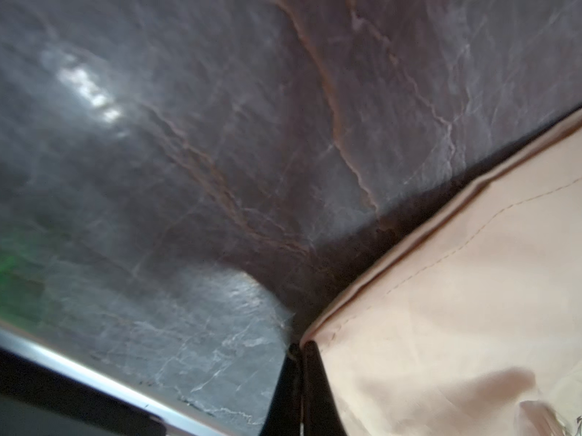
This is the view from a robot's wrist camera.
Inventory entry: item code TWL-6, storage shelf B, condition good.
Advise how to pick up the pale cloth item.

Pinch a folded edge firmly between the gripper's jaws and lift slowly so the fabric doesn't slip or drag.

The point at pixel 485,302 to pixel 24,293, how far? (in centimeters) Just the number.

19.8

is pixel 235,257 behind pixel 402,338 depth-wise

no

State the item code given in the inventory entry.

The item code is TWL-6.

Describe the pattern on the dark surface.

It has a marble-like pattern with rusty brown and pale veins.

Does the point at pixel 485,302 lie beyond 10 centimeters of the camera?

yes

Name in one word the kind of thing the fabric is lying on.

Countertop

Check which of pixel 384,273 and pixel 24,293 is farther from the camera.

pixel 384,273

